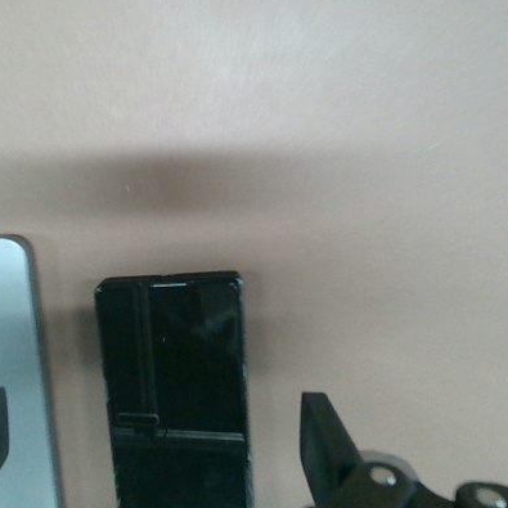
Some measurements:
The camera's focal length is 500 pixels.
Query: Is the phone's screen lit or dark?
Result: The phone's screen is dark.
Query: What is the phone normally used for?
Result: It is normally used for calling and messaging people.
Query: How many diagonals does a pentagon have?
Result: A pentagon has five diagonals.
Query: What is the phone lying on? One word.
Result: Table
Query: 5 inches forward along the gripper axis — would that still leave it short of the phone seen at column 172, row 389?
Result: nope
